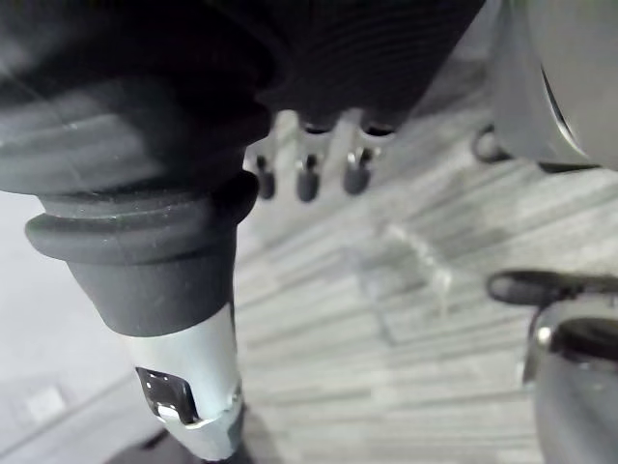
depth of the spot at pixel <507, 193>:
54 cm.
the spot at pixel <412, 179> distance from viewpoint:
61 cm.
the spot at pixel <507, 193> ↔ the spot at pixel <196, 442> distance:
64 cm.
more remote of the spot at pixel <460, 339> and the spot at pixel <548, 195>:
The spot at pixel <460, 339>.
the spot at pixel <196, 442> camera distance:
8 cm.
